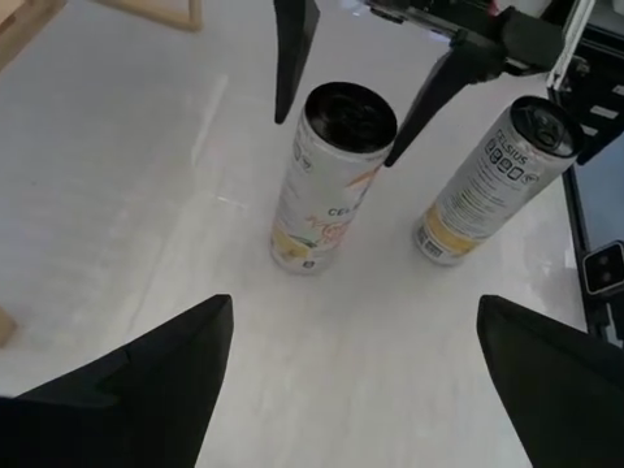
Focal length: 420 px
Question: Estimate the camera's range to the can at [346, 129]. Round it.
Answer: roughly 9 inches

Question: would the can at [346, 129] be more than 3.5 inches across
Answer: nope

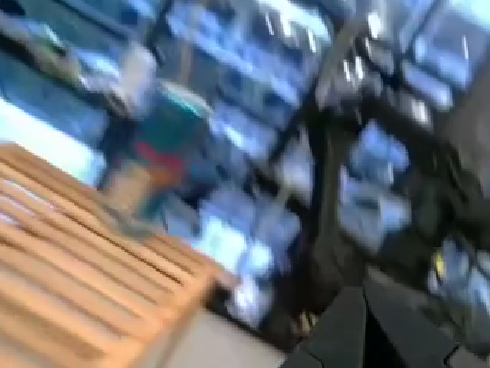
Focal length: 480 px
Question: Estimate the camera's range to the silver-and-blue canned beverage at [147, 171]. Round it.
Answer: roughly 16 inches

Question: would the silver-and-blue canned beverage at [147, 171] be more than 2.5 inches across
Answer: nope

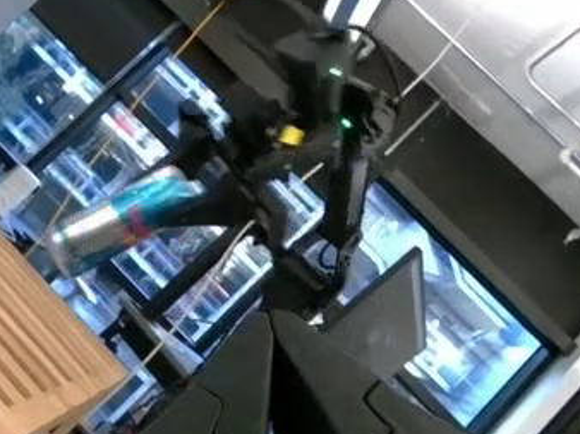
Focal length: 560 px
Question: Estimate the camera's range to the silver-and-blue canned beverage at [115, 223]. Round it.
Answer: roughly 20 inches

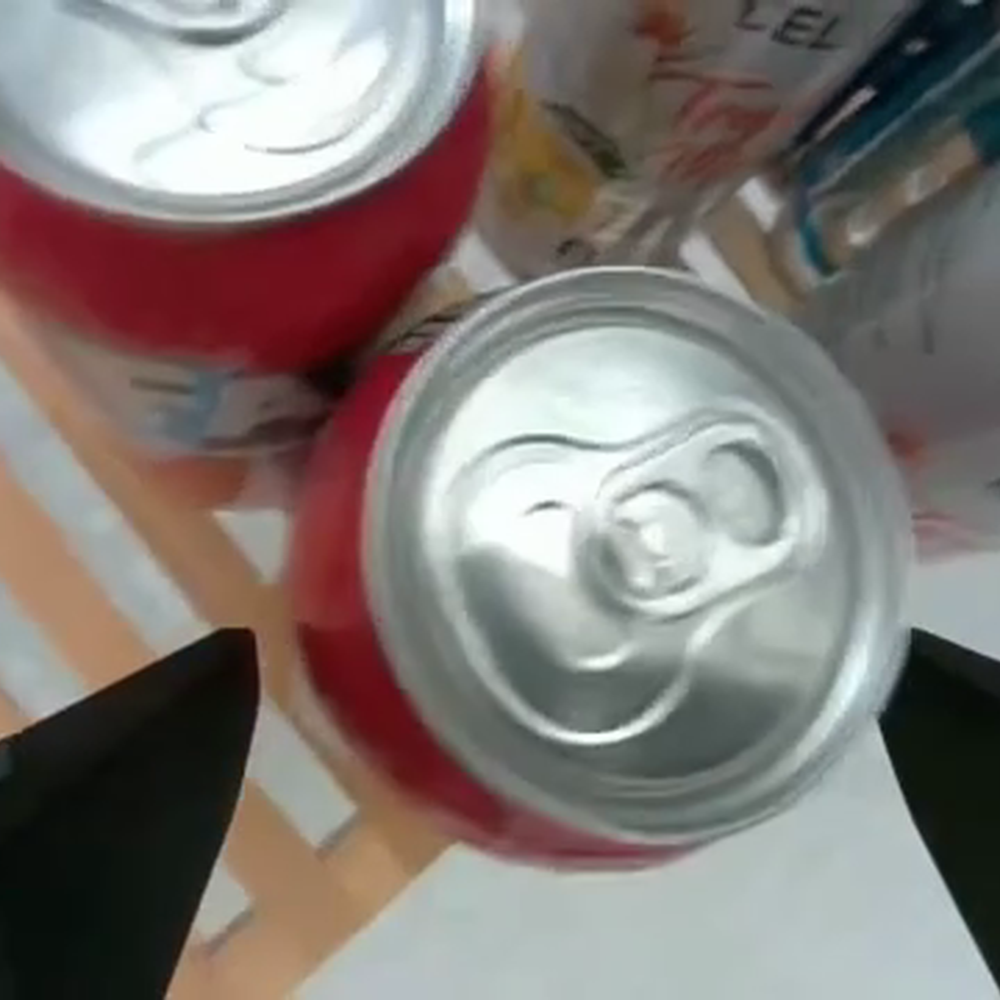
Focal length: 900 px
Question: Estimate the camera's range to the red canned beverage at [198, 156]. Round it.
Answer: roughly 3 inches

